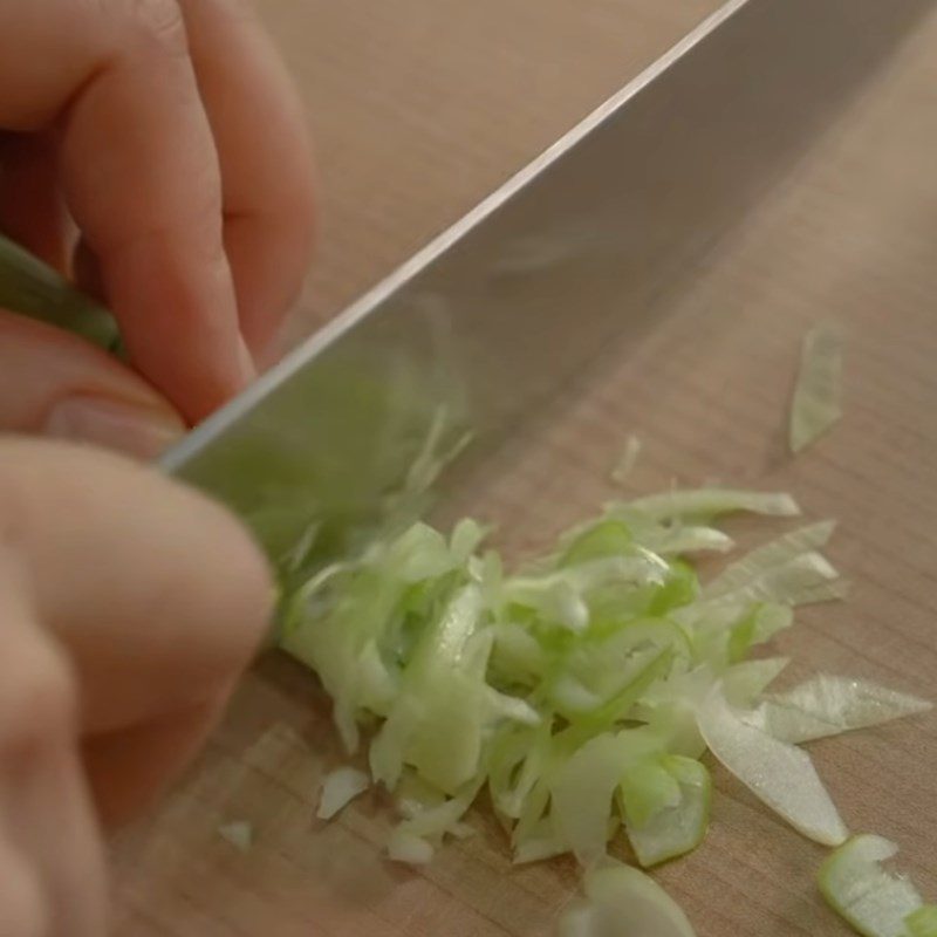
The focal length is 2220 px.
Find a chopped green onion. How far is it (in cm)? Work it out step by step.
Position in the image: (816, 387)
Endpoints: (799, 451), (829, 322)
Apparent span = √((829 − 799)² + (451 − 322)²) = 132 px
Actual span ≈ 1.6 cm
Depth = focal length × actual span ÷ apparent span = 2220 × 1.6 ÷ 132 = 26.9 cm
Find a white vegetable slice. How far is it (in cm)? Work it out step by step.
Position in the image: (710, 503)
Endpoints: (609, 510), (794, 503)
Apparent span = √((794 − 609)² + (510 − 503)²) = 185 px
Actual span ≈ 2.1 cm
Depth = focal length × actual span ÷ apparent span = 2220 × 2.1 ÷ 185 = 25.2 cm
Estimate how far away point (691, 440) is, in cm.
25.7
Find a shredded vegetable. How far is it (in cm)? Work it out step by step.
Position in the image: (831, 709)
Endpoints: (749, 720), (924, 699)
Apparent span = √((924 − 749)² + (720 − 699)²) = 176 px
Actual span ≈ 1.9 cm
Depth = focal length × actual span ÷ apparent span = 2220 × 1.9 ÷ 176 = 24.0 cm
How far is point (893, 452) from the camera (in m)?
0.256
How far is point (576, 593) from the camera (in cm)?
23.3
